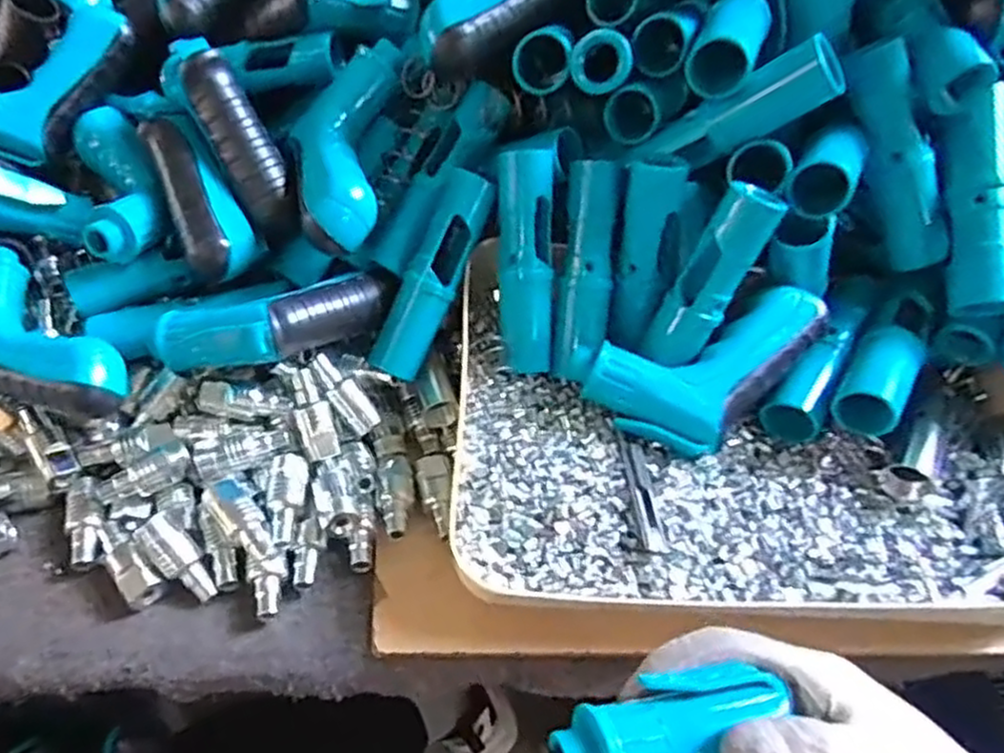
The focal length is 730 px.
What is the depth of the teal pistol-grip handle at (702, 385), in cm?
39.4
